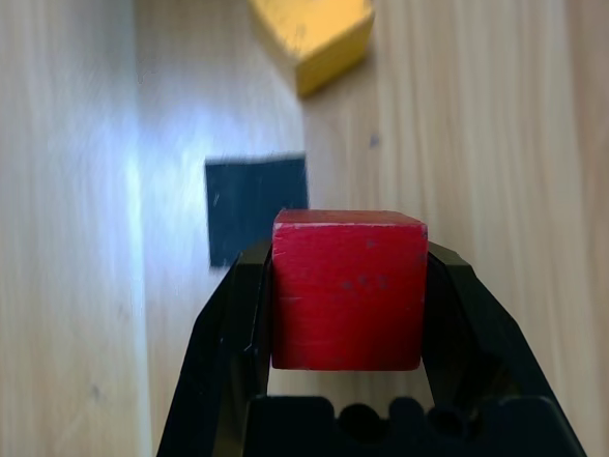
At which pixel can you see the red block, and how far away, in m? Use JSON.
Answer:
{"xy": [349, 289], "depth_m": 0.110}

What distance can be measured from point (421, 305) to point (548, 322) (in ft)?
0.42

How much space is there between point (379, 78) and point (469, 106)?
48mm

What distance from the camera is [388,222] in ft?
0.36

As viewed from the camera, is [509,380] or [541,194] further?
[541,194]

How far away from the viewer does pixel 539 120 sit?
20.7 centimetres

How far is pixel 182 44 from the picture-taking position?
8.18 inches

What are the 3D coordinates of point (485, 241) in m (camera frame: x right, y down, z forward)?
(0.090, 0.007, 0.202)

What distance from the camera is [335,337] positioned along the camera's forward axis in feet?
0.37

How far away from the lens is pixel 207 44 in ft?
0.68

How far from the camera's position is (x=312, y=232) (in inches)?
4.22

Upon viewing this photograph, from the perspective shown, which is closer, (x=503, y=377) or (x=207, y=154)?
(x=503, y=377)

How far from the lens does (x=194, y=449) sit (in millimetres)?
65

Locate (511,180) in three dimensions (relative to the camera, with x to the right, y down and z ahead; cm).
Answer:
(10.4, -2.4, 20.5)

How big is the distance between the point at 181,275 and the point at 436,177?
13.5 cm

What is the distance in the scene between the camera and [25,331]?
0.19m

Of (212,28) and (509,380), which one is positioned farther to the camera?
(212,28)

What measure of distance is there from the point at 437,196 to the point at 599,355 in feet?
0.36
